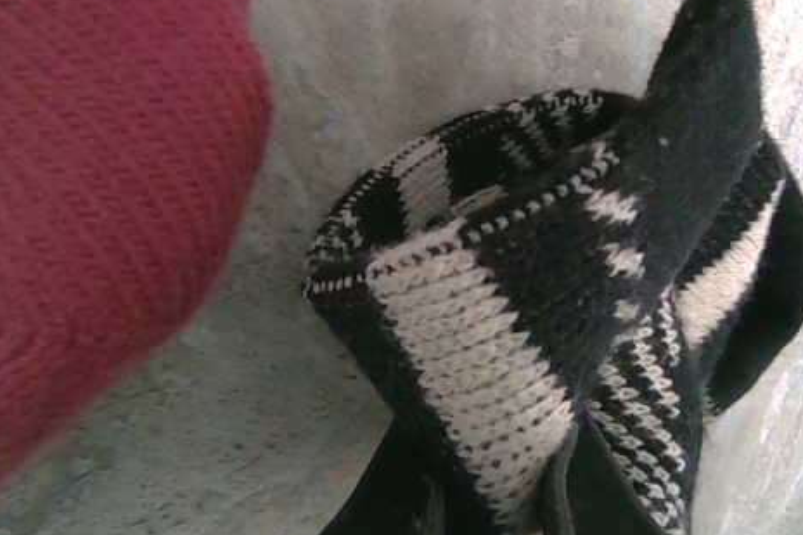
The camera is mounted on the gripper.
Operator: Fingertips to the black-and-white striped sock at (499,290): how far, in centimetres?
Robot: 4.0 centimetres
